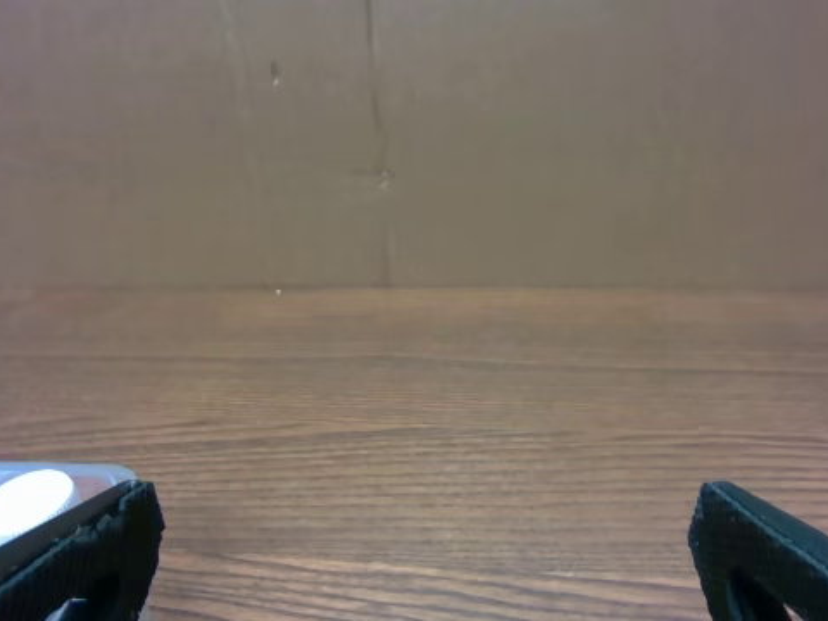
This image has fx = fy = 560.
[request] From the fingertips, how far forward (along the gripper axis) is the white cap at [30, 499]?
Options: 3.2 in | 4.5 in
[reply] 3.2 in
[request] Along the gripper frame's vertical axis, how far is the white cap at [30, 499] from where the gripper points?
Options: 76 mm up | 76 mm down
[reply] 76 mm down
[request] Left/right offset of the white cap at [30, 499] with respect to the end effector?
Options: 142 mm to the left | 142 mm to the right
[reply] 142 mm to the left
